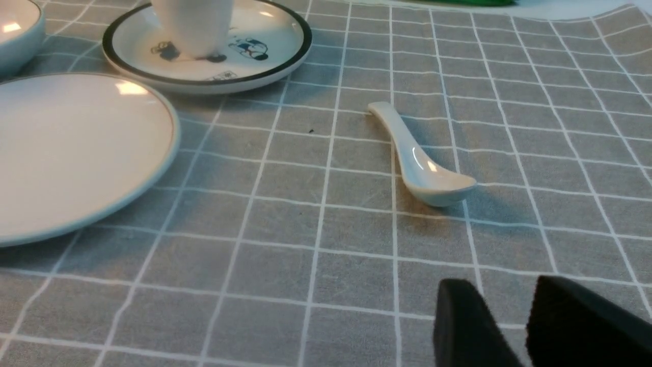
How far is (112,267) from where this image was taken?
26.9cm

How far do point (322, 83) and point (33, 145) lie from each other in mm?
238

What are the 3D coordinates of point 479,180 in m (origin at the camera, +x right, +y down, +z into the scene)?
(0.109, -0.009, 0.349)

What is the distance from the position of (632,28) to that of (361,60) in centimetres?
33.1

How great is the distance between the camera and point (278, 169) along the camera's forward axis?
0.34 metres

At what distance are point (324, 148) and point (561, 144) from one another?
200 mm

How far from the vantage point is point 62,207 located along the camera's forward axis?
0.947 ft

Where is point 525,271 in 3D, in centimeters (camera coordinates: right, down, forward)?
(11.9, 5.0, 28.9)

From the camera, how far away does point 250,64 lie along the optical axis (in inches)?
17.27

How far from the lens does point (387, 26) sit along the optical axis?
0.53 m

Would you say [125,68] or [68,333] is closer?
[68,333]

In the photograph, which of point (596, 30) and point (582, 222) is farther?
point (596, 30)

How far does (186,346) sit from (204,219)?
88 mm

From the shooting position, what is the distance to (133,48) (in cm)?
43.6

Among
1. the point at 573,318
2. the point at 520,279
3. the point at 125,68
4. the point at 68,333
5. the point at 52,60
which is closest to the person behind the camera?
the point at 573,318

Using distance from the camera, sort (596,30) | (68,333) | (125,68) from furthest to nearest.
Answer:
(596,30)
(125,68)
(68,333)

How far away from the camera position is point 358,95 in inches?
16.73

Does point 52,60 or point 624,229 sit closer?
point 624,229

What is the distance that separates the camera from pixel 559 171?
364 mm

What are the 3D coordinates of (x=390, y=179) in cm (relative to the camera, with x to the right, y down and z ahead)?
(4.1, -0.9, 34.3)

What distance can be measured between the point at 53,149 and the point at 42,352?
159 mm

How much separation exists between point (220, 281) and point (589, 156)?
1.009ft

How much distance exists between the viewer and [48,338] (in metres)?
0.24
